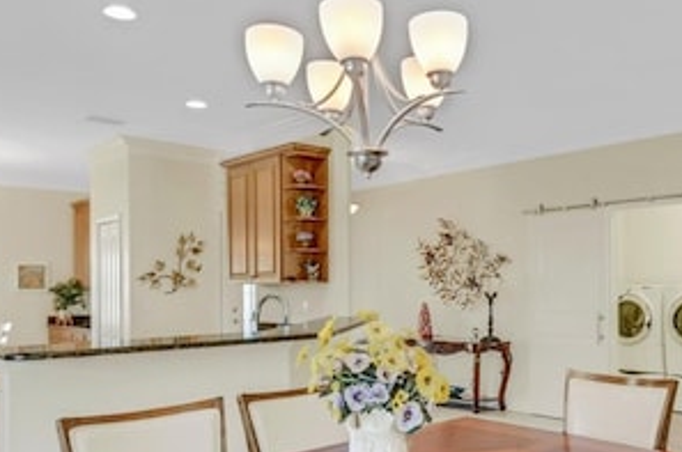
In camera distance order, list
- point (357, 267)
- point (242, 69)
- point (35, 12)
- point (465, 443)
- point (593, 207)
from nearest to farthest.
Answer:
point (465, 443) < point (35, 12) < point (242, 69) < point (593, 207) < point (357, 267)

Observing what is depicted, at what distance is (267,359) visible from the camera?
379cm

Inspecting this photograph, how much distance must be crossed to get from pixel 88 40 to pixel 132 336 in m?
2.83

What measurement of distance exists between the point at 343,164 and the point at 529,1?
2331 mm

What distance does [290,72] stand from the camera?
2.38 m

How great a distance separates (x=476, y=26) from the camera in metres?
3.56

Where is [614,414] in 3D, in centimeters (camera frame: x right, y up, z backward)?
(103, -71, -241)

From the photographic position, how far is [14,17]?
12.2 ft

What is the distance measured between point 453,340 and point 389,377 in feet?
18.0

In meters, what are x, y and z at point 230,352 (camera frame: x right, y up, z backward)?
(-0.56, -0.67, -3.68)

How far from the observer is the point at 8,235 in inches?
341

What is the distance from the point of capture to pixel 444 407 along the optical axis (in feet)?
22.3

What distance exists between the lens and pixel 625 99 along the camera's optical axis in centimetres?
476

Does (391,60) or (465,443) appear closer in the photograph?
(465,443)

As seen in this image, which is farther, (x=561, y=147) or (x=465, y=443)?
(x=561, y=147)

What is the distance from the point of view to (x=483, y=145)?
6.45 m

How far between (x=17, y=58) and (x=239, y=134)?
1922mm

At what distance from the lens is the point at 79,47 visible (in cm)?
409

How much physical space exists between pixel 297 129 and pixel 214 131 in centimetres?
69

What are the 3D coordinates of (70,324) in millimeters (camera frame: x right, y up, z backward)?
(-3015, -1159, -8313)

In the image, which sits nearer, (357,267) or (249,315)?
(249,315)

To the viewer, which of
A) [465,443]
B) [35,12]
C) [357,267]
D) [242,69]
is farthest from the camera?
[357,267]

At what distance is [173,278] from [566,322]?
3.48 metres
